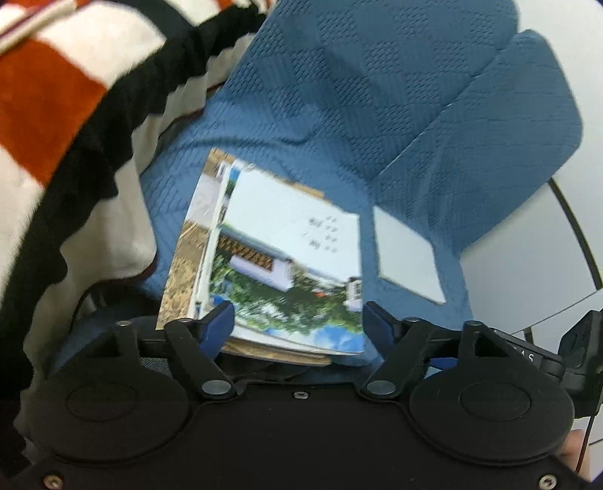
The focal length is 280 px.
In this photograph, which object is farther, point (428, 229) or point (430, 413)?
point (428, 229)

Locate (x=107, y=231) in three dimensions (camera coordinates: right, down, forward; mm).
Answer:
(-158, -6, 192)

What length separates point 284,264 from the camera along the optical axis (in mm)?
297

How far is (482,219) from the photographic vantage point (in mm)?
614

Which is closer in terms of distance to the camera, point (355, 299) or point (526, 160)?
point (355, 299)

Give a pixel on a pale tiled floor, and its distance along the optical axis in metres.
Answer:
(535, 245), 0.566 metres

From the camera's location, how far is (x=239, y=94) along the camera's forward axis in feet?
1.508

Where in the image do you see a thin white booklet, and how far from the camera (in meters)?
(406,260), 0.522 meters

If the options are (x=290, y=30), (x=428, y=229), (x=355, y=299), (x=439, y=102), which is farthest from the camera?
(x=428, y=229)

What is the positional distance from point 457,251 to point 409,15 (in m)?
0.603

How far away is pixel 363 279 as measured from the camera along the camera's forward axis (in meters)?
0.428

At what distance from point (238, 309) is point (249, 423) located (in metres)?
0.194

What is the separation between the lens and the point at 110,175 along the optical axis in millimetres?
172

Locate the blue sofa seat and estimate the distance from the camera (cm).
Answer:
(377,124), 49.4 cm

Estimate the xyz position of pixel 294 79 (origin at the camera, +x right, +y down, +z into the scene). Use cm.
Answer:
(-1.2, -28.4, 44.8)

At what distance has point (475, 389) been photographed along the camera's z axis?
51 millimetres

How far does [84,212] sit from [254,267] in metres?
0.165

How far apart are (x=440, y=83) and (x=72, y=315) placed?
0.633m

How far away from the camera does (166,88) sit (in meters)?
0.256

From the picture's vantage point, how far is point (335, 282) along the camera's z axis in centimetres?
31.9
